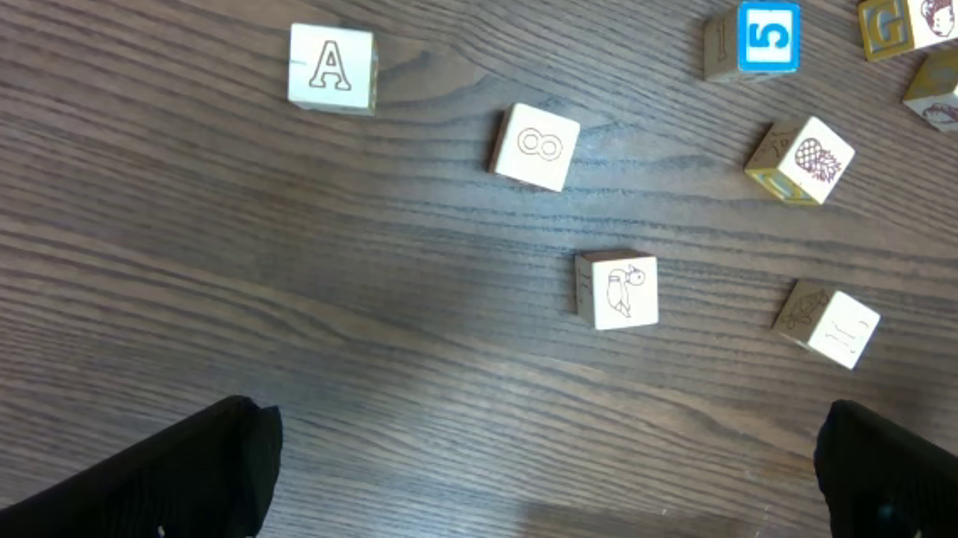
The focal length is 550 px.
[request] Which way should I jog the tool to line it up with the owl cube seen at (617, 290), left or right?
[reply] Right.
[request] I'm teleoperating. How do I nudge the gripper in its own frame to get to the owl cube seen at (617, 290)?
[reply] 3.9 centimeters right, 5.4 centimeters down, 13.4 centimeters forward.
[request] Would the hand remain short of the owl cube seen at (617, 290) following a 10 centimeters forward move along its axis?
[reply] Yes.
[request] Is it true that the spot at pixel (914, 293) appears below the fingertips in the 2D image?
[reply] No.
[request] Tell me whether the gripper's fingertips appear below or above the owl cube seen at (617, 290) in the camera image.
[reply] Below.
